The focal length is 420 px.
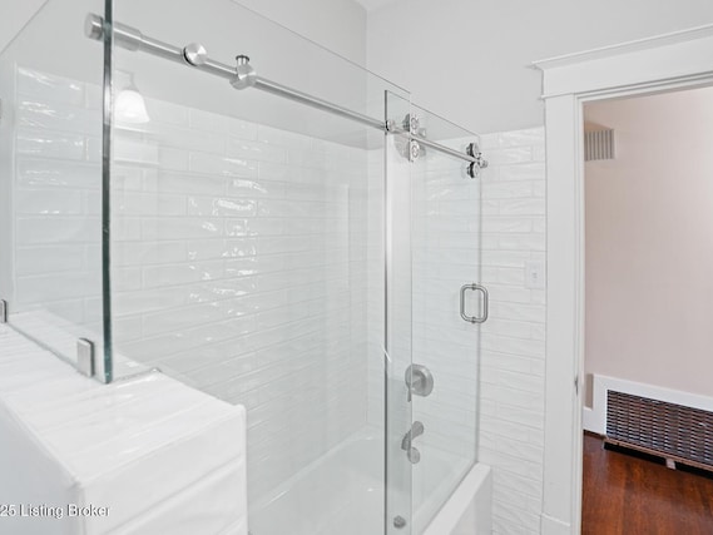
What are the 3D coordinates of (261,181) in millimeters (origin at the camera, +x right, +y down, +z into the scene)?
(-349, -318, 1547)

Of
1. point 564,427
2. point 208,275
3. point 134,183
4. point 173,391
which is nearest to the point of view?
point 173,391

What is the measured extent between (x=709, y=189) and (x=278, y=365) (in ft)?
9.84

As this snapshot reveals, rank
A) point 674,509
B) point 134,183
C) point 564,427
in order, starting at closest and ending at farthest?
point 134,183, point 564,427, point 674,509

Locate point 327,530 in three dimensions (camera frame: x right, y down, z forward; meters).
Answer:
(-0.11, 1.06, 1.68)

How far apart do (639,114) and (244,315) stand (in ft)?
10.4

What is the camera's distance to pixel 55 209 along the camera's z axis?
0.88 m

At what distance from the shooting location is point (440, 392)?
71.5 inches

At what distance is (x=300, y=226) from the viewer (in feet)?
5.51

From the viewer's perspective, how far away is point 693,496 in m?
2.34

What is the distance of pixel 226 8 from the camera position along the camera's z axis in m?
1.49

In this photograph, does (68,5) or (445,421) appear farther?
(445,421)

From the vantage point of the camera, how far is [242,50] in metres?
1.63

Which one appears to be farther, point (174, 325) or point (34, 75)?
point (174, 325)

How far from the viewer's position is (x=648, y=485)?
8.10 ft

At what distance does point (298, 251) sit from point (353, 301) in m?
0.33

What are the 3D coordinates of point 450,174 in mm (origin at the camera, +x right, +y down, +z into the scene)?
(412, -406, 1817)

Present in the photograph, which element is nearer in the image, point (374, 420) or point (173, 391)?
point (173, 391)

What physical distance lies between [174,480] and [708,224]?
135 inches

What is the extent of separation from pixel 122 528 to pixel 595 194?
3.60 meters

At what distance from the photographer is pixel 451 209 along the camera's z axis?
5.98 feet

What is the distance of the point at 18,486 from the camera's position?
0.53 meters

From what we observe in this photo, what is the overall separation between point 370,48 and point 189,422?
235 cm
